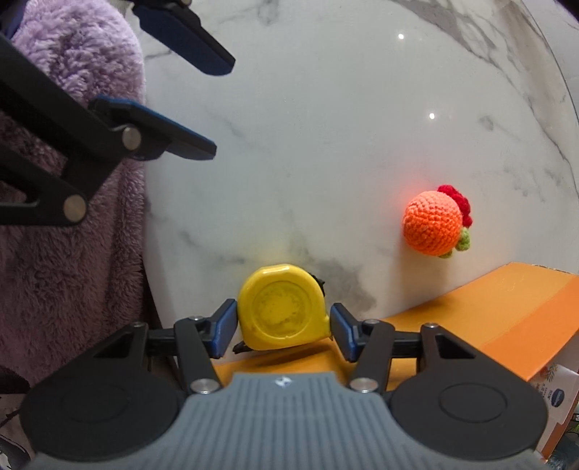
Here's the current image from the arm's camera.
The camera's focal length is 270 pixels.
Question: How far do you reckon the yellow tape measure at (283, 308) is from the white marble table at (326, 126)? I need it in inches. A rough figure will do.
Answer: ~5 inches

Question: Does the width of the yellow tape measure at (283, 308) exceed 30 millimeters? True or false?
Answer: True.

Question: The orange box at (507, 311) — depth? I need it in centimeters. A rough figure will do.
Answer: Depth: 12 centimeters.

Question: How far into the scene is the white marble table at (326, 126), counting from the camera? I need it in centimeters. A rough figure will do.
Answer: Depth: 17 centimeters.

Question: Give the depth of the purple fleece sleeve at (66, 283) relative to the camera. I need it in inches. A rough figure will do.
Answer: I'd estimate 4 inches.

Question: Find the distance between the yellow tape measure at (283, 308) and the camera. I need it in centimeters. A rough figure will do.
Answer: Roughly 13 centimeters.

